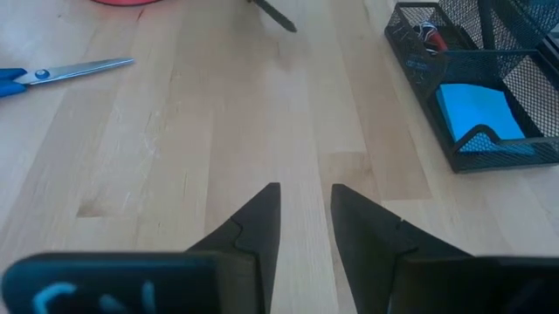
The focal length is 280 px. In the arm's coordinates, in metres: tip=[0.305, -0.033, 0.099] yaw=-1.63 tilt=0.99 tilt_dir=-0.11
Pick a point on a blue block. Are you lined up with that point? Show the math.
Blue block: pixel (476, 113)
Spot straight below the gripper: (281, 274)
Offset right in the picture ≈ 0.192 m
Offset up in the picture ≈ 0.148 m
Picture right, in the arm's axes = (cos(yaw), sin(yaw)) = (cos(-1.63), sin(-1.63)) = (-0.059, -0.998)
Picture up, in the arm's axes = (-sin(yaw), cos(yaw)) = (0.998, -0.059)
Move = offset right × picture right + offset up × picture up = 0.192 × (-0.059, -0.998) + 0.148 × (0.998, -0.059) = (0.136, -0.200) m
Target = tip + move = (0.305, -0.033) + (0.136, -0.200) = (0.441, -0.233) m
Length of the move = √(0.136² + (-0.200)²) = 0.242 m
Lined up (within 0.02 m)? 0.242 ≥ 0.02, so no
